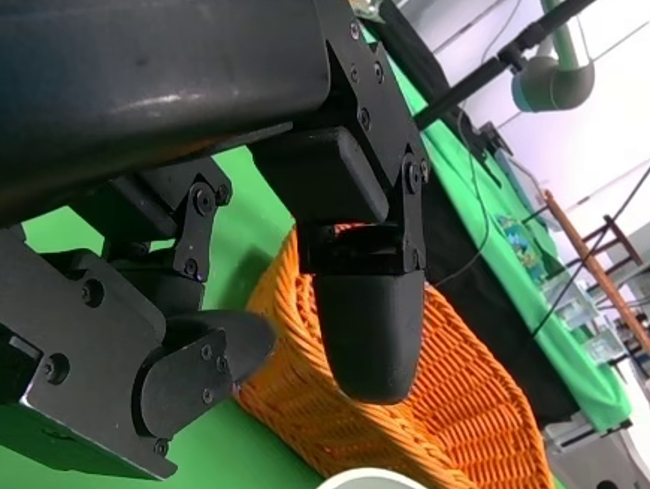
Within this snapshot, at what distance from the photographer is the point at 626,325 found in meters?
1.123

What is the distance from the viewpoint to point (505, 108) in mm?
1891

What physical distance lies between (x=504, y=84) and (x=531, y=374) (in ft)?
3.787

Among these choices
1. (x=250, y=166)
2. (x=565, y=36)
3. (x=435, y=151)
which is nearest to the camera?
(x=250, y=166)

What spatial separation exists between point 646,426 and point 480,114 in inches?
41.45

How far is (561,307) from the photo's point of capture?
38.99 inches

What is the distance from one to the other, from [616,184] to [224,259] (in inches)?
73.82

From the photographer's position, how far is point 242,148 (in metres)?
0.552

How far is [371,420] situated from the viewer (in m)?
0.299

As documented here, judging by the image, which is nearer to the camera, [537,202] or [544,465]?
[544,465]

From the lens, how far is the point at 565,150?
192.5cm

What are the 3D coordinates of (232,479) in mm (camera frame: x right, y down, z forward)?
(-50, 126, 309)

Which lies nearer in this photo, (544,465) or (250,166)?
(544,465)

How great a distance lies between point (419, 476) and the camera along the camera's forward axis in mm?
326

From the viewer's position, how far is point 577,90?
138.0 cm

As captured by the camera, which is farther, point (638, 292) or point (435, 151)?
point (638, 292)

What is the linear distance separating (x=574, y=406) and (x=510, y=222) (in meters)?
0.347

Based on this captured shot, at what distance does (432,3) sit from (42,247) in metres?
1.633

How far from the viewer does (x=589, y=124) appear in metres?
1.887

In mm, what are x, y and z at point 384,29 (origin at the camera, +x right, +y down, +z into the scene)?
(107, -381, 1046)

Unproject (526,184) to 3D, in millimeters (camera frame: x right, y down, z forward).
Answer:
(592, -175, 1700)

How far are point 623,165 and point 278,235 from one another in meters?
1.767

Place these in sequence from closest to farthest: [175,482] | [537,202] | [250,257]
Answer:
[175,482] < [250,257] < [537,202]
